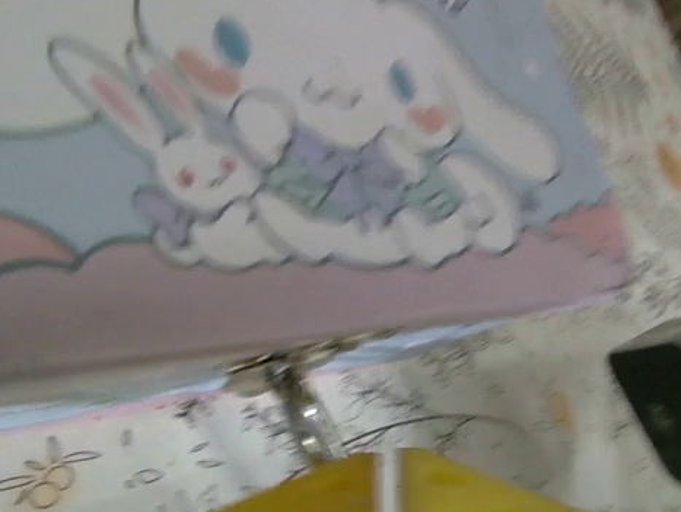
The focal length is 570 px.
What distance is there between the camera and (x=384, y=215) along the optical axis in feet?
0.30

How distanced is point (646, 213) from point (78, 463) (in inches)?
12.86

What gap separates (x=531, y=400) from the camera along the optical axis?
210 millimetres

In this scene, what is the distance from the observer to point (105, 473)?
123 millimetres

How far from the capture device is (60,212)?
0.209ft

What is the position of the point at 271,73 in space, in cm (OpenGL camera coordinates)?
(-1.0, 2.8, -8.9)

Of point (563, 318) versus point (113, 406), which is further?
point (563, 318)

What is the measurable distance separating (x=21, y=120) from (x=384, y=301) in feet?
0.17

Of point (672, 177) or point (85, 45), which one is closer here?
point (85, 45)

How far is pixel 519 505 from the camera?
69mm

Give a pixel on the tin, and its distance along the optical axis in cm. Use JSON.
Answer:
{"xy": [271, 97], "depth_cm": 8.8}

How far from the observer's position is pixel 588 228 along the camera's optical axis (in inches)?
5.11

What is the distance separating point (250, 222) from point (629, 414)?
23.1 cm

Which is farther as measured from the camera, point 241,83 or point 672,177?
point 672,177

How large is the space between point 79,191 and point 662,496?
0.27 m

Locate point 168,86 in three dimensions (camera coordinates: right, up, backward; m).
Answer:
(-0.023, 0.022, -0.078)

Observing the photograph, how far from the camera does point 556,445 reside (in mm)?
208

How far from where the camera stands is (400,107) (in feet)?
0.34
